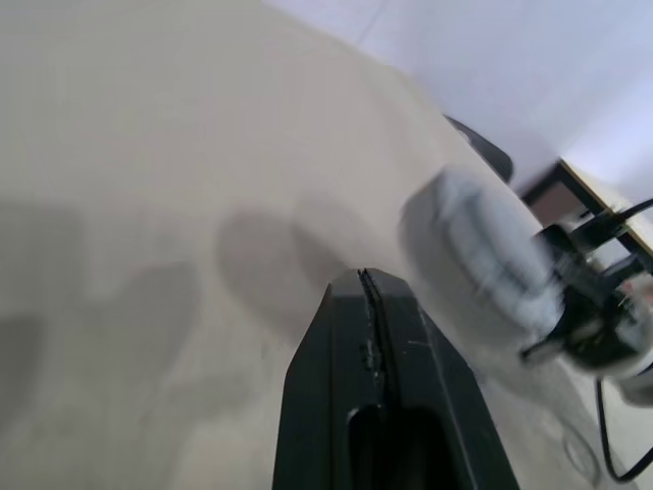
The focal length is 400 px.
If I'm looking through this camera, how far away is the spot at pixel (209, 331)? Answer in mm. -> 204 mm
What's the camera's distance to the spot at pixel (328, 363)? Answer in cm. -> 6.4 cm
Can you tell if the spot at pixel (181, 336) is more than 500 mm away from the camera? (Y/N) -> N
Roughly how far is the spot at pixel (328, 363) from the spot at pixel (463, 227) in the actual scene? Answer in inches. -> 5.4 in
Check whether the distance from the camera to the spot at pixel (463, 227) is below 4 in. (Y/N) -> N
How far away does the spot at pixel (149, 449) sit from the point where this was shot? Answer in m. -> 0.154 m
